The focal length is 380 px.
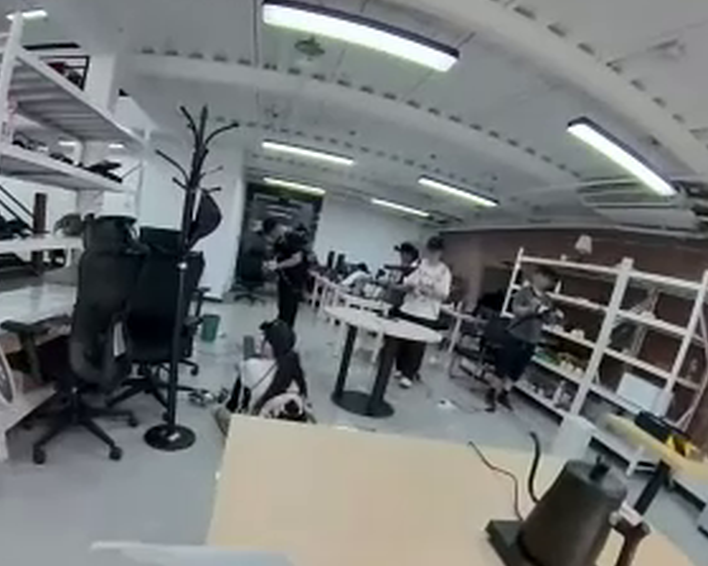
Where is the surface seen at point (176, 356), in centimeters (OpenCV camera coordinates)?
(-92.5, 34.8, 184.3)

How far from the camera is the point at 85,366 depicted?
4.714 feet

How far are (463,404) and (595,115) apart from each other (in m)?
2.943

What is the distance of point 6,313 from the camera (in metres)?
1.524

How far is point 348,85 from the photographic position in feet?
12.761

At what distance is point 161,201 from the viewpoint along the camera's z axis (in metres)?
5.276

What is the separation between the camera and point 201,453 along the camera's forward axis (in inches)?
72.07

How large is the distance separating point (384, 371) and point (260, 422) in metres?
2.460

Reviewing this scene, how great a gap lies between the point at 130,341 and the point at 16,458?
83.2 centimetres

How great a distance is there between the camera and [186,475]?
5.213 ft

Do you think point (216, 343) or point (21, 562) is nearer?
point (21, 562)

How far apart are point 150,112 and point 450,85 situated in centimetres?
378.5

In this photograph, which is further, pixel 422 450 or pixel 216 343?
pixel 216 343

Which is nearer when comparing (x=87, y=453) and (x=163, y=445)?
(x=87, y=453)

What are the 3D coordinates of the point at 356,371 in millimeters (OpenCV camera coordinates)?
(35, 916, 3940)

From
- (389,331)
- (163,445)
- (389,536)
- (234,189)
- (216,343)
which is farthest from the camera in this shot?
(234,189)

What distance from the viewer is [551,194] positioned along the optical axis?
16.255ft

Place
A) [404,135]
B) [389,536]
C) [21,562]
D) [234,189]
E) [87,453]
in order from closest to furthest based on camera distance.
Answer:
[389,536] < [21,562] < [87,453] < [404,135] < [234,189]

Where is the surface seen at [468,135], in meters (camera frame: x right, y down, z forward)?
(1.227, -1.625, 4.249)

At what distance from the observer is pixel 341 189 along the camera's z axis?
573.8 centimetres

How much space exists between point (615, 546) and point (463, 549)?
13.90 inches

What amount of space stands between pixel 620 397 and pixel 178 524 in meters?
3.992

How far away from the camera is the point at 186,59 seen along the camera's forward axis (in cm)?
352.5
